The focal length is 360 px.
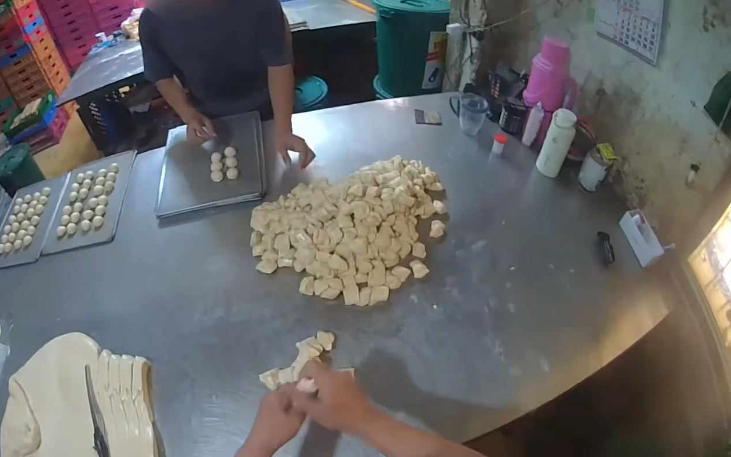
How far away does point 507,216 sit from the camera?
3.410ft

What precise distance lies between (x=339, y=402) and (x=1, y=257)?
1.34 meters

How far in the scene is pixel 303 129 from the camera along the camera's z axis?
119.2 centimetres

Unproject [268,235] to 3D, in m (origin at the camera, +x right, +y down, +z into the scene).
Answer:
(-0.248, 0.017, 0.891)

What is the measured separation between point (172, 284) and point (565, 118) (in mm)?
1288

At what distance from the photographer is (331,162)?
3.700 feet

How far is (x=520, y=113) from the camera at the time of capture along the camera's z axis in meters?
1.21

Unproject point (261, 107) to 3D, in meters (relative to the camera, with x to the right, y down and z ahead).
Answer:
(-0.359, -0.441, 1.189)

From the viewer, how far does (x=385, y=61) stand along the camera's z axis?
1795 mm

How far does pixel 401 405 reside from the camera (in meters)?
0.69

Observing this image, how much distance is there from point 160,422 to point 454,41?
1713 millimetres

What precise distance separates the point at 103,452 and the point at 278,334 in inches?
19.55

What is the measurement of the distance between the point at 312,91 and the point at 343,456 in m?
1.82

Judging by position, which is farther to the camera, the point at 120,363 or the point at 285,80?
the point at 285,80

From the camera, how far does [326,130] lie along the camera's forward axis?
3.981 ft

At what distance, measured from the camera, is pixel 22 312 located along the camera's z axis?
68.4 cm

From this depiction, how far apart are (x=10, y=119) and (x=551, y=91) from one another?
5.10m

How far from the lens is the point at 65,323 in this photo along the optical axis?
0.70 meters

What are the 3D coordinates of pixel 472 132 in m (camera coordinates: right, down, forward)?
(0.412, -0.352, 1.266)
